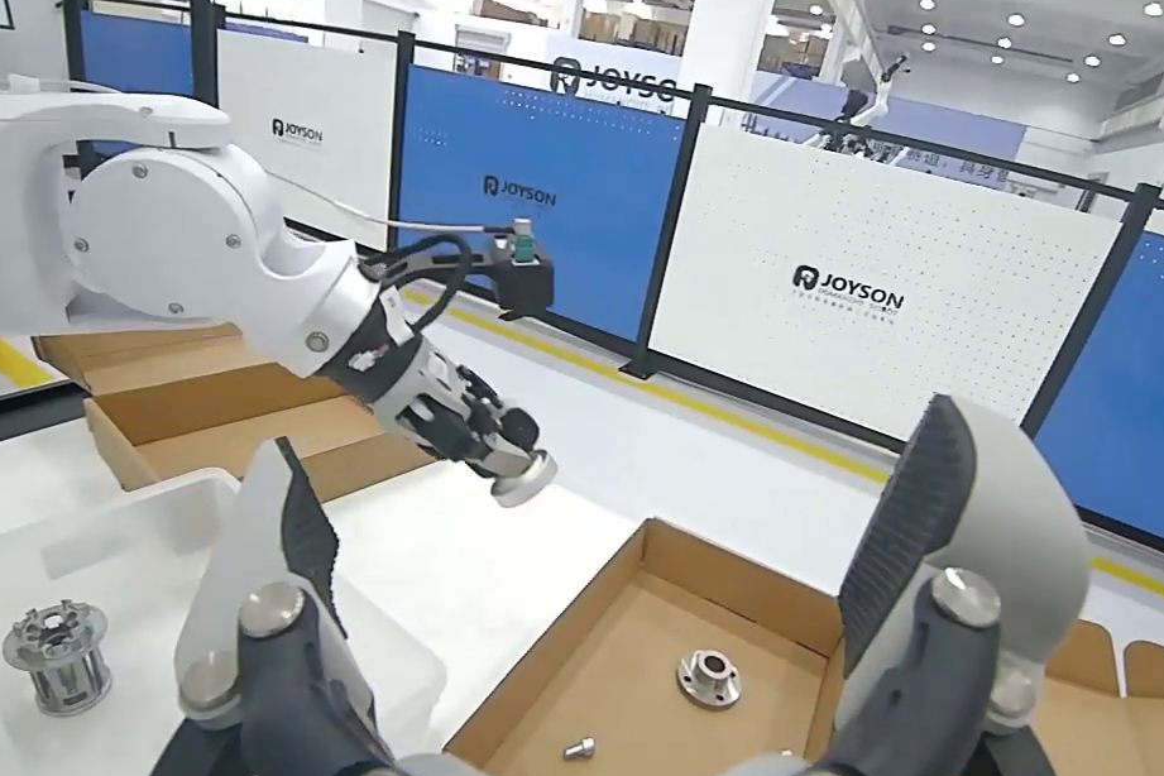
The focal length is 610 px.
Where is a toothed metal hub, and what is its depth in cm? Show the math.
Location: (62, 671)
Edges: (52, 605), (60, 716)
Span in the image = sqrt((60 - 52)^2 + (716 - 605)^2) = 111 px
Actual span ≈ 7.0 cm
Depth = focal length * actual span / span in the image = 610 * 7.0 / 111 = 38.5 cm
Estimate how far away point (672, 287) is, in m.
1.636
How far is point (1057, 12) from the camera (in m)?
4.737
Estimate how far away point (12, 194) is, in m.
0.260
